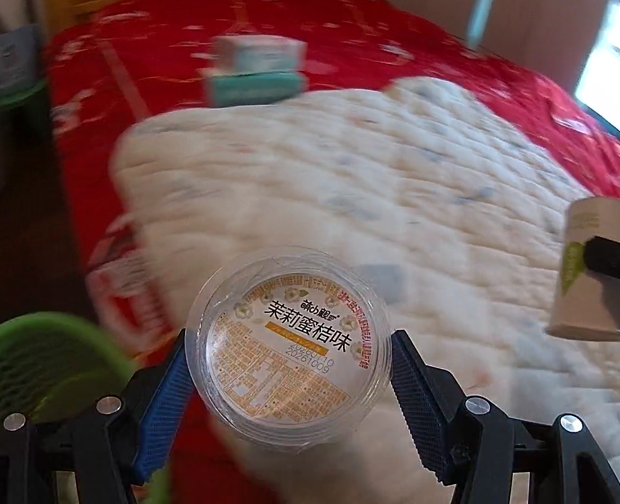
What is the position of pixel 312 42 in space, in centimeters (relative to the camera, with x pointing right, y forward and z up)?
(1.4, 90.1, 62.2)

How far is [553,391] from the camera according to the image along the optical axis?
0.736 ft

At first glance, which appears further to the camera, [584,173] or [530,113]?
[530,113]

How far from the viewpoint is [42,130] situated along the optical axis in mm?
1145

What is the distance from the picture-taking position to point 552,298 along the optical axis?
31.1 cm

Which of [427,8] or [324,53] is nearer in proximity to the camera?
[324,53]

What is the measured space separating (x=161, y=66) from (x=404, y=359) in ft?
2.22

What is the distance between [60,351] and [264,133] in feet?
1.18

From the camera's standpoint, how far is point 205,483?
0.22 metres

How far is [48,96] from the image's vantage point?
1081mm

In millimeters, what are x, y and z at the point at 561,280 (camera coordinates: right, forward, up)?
(153, 170, -18)

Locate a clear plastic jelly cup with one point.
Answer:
(289,347)

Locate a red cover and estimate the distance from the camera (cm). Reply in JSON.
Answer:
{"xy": [291, 18], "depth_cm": 112.6}

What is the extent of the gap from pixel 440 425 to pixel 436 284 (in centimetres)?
24.0

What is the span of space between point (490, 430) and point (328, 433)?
0.05 meters

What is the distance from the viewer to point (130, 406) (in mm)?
70

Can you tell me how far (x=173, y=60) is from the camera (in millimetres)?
596

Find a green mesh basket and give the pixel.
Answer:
[26,379]

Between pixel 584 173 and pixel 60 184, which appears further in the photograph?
pixel 60 184

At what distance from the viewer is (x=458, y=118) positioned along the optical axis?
2.085ft
